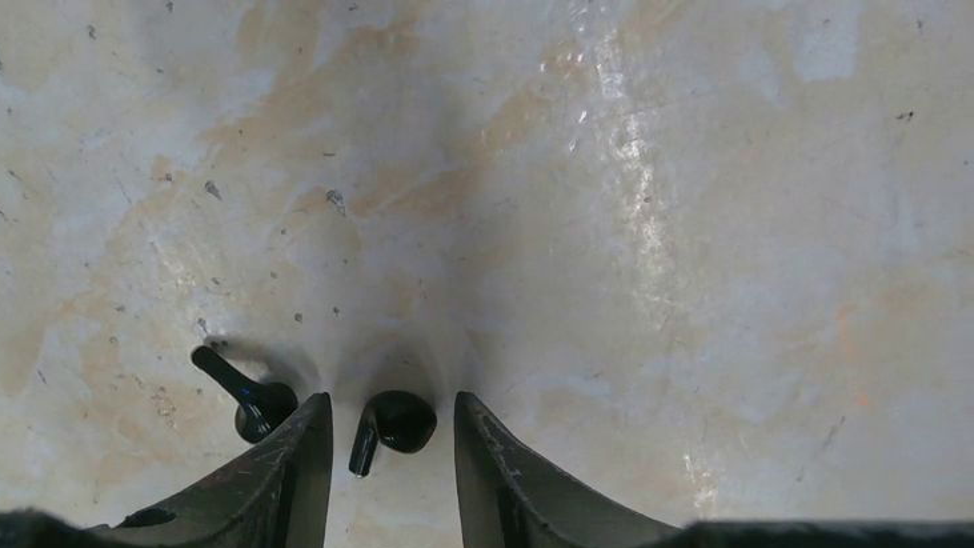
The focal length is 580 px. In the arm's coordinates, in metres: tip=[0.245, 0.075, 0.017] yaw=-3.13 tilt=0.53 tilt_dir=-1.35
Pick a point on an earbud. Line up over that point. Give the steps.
Earbud: at (399, 416)
Where the gripper would land: (395, 399)
Error right in the image: about 0.001 m
Error up in the image: about -0.005 m
Image right, in the arm's axes = (cos(yaw), sin(yaw)) = (cos(-3.13), sin(-3.13)) = (-1.000, -0.012)
Image up, in the arm's axes = (-sin(yaw), cos(yaw)) = (0.012, -1.000)
Move = error right * image right + error up * image up = 0.001 * (-1.000, -0.012) + (-0.005) * (0.012, -1.000) = (-0.001, 0.005) m
Goal = tip + move = (0.245, 0.075) + (-0.001, 0.005) = (0.244, 0.080) m
Distance to move = sqrt((-0.001)^2 + 0.005^2) = 0.005 m
Lined up to begin with (within 0.02 m)? 0.005 < 0.02, so yes
